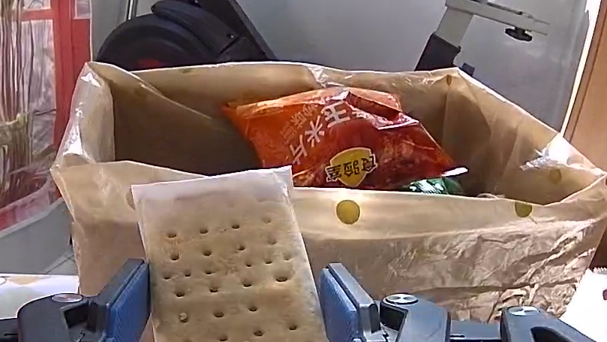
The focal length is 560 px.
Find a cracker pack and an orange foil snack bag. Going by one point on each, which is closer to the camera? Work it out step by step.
Cracker pack: pixel (235, 295), depth ≈ 13.5 cm
Orange foil snack bag: pixel (341, 135), depth ≈ 32.6 cm
Comparison: 13.5 < 32.6
Closer: cracker pack
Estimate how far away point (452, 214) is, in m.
0.239
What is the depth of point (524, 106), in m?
1.172
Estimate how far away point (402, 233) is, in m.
0.238
